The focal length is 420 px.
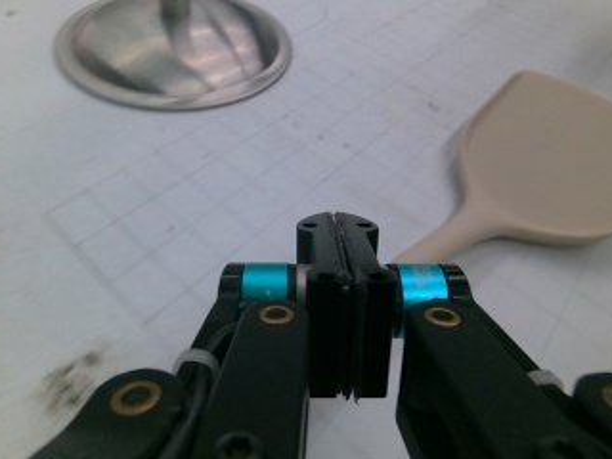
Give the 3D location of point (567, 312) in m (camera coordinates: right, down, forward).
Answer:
(0.111, 0.036, 0.180)

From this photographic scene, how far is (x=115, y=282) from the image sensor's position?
160 millimetres

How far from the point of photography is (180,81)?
0.782 ft

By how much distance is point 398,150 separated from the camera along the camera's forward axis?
0.231m

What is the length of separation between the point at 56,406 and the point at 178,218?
0.276ft

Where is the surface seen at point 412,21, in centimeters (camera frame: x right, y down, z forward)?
(8.4, -16.5, 33.0)

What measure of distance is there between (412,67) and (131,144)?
0.631 feet

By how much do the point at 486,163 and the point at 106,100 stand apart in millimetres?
208

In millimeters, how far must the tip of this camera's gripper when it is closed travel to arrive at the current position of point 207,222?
86

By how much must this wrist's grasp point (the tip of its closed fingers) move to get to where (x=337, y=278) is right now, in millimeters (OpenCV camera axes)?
(-1, 1, -42)

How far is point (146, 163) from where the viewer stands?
20.0cm

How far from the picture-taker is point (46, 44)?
25.0 centimetres

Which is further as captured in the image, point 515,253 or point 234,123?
point 234,123

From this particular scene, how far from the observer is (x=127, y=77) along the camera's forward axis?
0.234 metres

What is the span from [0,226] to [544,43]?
0.391 metres

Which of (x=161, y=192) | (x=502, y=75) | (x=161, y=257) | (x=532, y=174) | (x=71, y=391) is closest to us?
(x=71, y=391)

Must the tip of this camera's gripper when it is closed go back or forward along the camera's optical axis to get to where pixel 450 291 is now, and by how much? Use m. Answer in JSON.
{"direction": "back", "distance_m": 0.039}

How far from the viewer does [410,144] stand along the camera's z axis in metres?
0.235

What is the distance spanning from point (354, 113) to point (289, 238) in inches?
3.99

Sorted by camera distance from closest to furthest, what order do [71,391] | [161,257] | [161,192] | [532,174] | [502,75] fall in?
[71,391]
[161,257]
[161,192]
[532,174]
[502,75]

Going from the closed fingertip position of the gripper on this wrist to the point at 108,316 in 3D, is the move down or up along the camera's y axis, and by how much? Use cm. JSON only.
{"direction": "down", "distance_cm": 2.5}

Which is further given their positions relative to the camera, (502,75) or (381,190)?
(502,75)

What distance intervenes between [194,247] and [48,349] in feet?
0.209

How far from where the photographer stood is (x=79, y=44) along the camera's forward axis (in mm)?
247

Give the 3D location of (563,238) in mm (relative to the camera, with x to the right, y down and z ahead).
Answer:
(118, 4, 193)

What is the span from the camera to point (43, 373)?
0.446 ft
